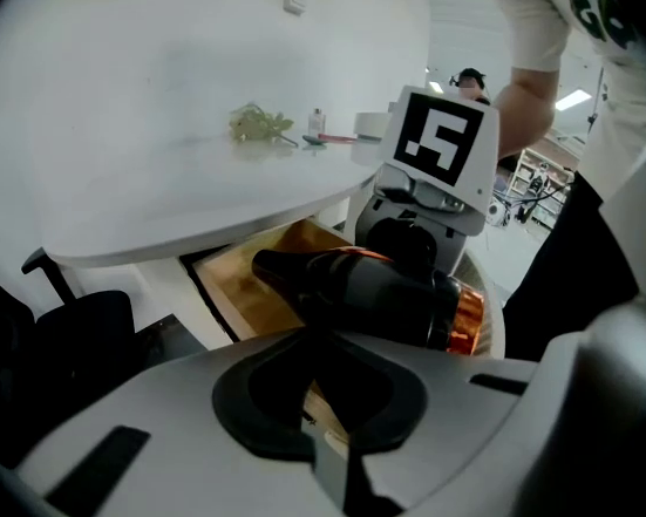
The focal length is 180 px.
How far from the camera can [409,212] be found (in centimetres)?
15.6

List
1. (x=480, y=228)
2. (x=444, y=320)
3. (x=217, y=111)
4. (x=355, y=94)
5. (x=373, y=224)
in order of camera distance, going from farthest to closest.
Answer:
(x=355, y=94) > (x=217, y=111) > (x=373, y=224) > (x=480, y=228) > (x=444, y=320)

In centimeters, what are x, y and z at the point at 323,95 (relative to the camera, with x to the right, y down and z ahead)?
(0.7, -71.5, 60.0)

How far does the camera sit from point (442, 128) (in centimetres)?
8.9

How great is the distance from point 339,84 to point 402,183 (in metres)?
0.904

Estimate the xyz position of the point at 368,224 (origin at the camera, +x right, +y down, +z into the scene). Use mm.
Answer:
(49, -36, 186)

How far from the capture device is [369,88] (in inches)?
28.82

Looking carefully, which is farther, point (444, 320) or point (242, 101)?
point (242, 101)

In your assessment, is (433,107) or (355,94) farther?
(355,94)

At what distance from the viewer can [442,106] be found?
8.3 centimetres

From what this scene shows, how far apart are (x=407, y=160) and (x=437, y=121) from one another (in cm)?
3.6

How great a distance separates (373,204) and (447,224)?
0.075m

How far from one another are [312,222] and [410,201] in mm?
239

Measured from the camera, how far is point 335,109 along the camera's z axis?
0.673 metres

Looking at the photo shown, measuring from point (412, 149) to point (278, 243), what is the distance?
0.953ft

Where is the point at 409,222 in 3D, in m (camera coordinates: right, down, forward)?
(0.082, -0.034, 0.157)

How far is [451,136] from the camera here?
0.088 meters

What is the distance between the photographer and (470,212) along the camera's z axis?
0.377 ft

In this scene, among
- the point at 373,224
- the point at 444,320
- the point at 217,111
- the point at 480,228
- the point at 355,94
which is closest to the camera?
the point at 444,320

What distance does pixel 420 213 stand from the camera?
0.145 metres

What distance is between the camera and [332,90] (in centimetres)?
61.5

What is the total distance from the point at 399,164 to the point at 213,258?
0.289 m
